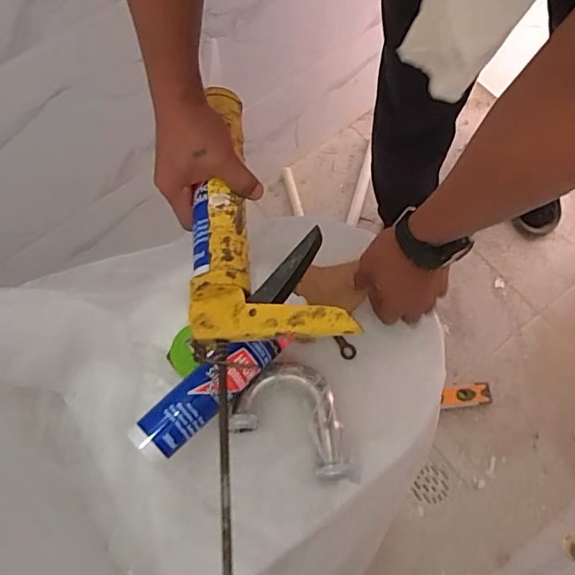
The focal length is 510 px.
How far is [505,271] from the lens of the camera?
1.023 metres

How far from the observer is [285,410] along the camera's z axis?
0.569 meters

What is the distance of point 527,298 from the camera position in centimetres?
99.9

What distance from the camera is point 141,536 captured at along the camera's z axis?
1.721 feet

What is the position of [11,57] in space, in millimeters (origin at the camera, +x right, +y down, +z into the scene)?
(-323, -271, 600)

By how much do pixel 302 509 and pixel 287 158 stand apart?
2.525ft

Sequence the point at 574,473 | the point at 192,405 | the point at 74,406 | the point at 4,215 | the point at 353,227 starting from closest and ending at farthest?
the point at 192,405
the point at 74,406
the point at 4,215
the point at 574,473
the point at 353,227

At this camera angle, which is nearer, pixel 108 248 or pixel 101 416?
pixel 101 416

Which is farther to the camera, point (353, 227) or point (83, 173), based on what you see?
point (353, 227)

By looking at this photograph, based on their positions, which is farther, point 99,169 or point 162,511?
point 99,169

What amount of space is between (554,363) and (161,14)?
0.890 meters

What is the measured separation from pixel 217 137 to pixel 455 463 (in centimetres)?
73.6

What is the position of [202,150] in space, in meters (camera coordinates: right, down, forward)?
(-0.076, -0.123, 0.453)

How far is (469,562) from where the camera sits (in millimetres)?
860

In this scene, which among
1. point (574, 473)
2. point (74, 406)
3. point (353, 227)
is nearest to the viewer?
point (74, 406)

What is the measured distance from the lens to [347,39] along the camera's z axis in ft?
3.045

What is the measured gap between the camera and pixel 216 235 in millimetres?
457

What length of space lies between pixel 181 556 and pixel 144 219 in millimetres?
596

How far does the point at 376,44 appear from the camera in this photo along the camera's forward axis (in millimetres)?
976

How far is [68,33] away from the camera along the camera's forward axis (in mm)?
623

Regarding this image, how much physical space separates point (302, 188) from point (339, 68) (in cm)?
25.8

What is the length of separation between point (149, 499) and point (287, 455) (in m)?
0.147

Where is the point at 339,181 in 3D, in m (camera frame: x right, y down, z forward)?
(0.116, -0.237, 1.119)
